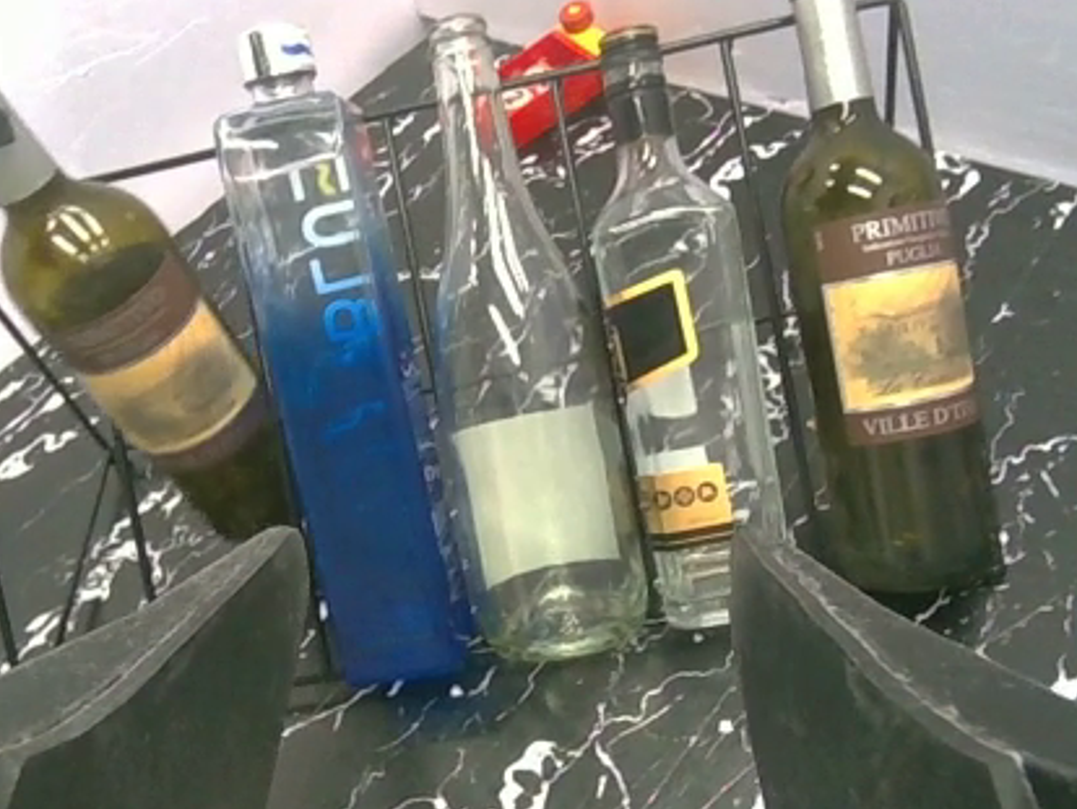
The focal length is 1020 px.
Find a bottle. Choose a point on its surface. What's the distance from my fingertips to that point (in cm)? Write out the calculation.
Where the fingertips would meet: pixel (514, 554), depth: about 14.9 cm
Bottle: pixel (128, 326), depth: about 44.2 cm
Forward = object depth - fingertip depth = 44.2 - 14.9 = 29.3 cm
Right of the fingertips: about -17.0 cm
Down from the fingertips: about -6.0 cm
Straight-line distance = sqrt(forward^2 + right^2 + down^2) = sqrt(29.3^2 + (-17.0)^2 + (-6.0)^2) = 34.4 cm
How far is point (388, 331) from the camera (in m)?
0.469
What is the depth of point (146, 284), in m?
0.443
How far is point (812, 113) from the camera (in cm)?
47.1
